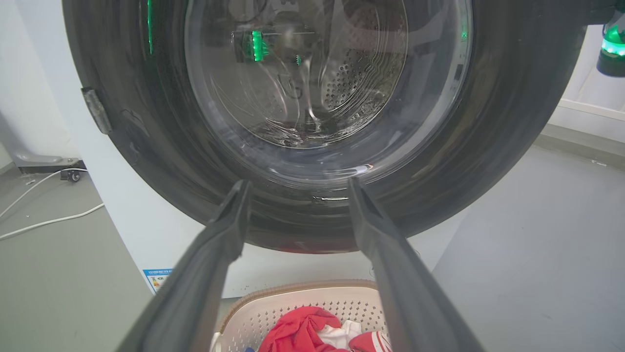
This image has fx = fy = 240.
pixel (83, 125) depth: 0.270 meters
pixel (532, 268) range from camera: 0.632 meters
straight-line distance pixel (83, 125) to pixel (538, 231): 1.149 meters
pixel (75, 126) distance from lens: 0.270 meters
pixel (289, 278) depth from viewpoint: 0.486 meters
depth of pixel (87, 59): 0.205 meters
